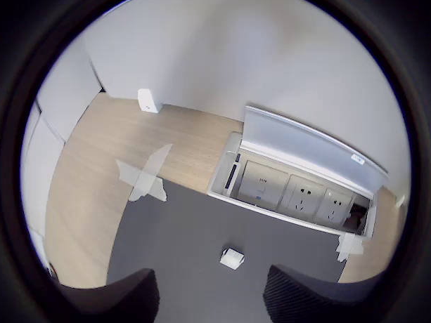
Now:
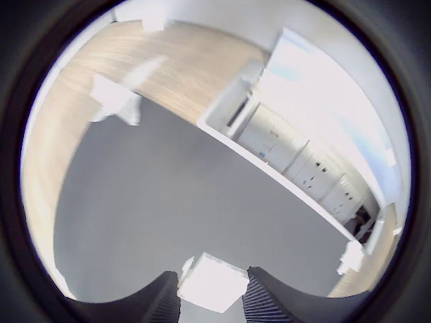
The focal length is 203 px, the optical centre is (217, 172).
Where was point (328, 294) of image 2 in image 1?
[339, 280]
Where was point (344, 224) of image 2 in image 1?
[343, 224]
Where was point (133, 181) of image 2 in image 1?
[175, 235]
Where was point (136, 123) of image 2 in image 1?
[164, 199]
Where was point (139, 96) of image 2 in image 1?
[161, 179]
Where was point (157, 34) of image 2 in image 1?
[154, 120]
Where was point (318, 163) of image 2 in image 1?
[302, 189]
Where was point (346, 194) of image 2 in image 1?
[335, 202]
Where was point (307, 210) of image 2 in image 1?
[292, 225]
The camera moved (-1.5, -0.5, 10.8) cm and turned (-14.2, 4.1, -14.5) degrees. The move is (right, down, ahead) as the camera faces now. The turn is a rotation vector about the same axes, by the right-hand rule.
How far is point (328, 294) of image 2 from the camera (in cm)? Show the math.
Same point in image 1: (339, 280)
Lens distortion: too large to triangulate
Depth by eye ≈ 16.7 cm
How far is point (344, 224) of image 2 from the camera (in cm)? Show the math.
Same point in image 1: (343, 224)
Lens distortion: too large to triangulate
Depth by eye ≈ 29.4 cm
